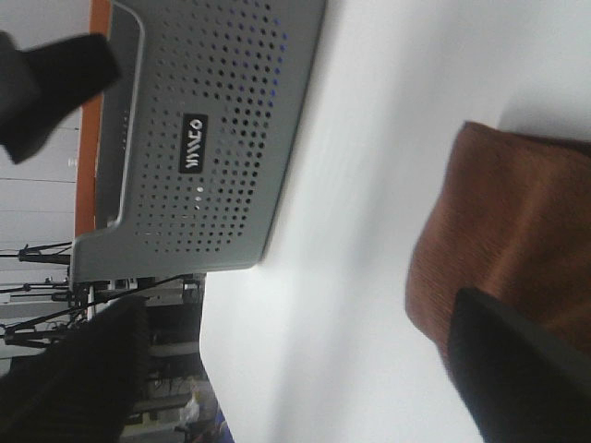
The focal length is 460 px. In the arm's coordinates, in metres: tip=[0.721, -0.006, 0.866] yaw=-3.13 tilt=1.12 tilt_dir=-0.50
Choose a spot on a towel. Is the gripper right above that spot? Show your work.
Towel: pixel (507, 222)
Spot straight below the gripper: (533, 304)
Gap right in the image ≈ -0.007 m
Gap up in the image ≈ 0.030 m
Image right, in the arm's axes = (cos(yaw), sin(yaw)) = (cos(-3.13), sin(-3.13)) = (-1.000, -0.012)
Image up, in the arm's axes = (-sin(yaw), cos(yaw)) = (0.012, -1.000)
Move = gap right · image right + gap up · image up = -0.007 · (-1.000, -0.012) + 0.030 · (0.012, -1.000) = (0.007, -0.030) m
New position = tip + move = (0.721, -0.006) + (0.007, -0.030) = (0.728, -0.036) m
Distance to move = √(0.007² + (-0.030)²) = 0.031 m
Lined up (within 0.02 m)? 0.031 ≥ 0.02, so no
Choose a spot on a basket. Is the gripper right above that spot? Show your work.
Basket: pixel (203, 137)
Spot straight below the gripper: (533, 304)
Gap right in the image ≈ -0.254 m
Gap up in the image ≈ 0.110 m
Image right, in the arm's axes = (cos(yaw), sin(yaw)) = (cos(-3.13), sin(-3.13)) = (-1.000, -0.012)
Image up, in the arm's axes = (-sin(yaw), cos(yaw)) = (0.012, -1.000)
Move = gap right · image right + gap up · image up = -0.254 · (-1.000, -0.012) + 0.110 · (0.012, -1.000) = (0.255, -0.107) m
New position = tip + move = (0.721, -0.006) + (0.255, -0.107) = (0.976, -0.113) m
Distance to move = √(0.255² + (-0.107)²) = 0.277 m
Lined up (within 0.02 m)? 0.277 ≥ 0.02, so no
